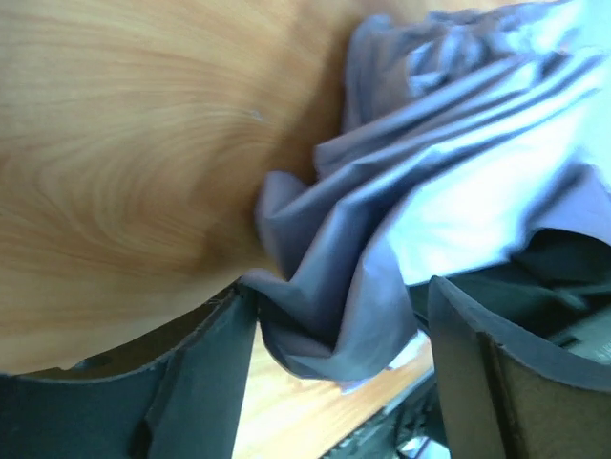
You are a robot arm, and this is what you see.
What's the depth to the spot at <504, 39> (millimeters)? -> 141 mm.
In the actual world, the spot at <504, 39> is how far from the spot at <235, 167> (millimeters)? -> 105 mm.
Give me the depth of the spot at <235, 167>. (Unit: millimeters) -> 142 mm.
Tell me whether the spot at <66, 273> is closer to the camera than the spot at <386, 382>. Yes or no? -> Yes.
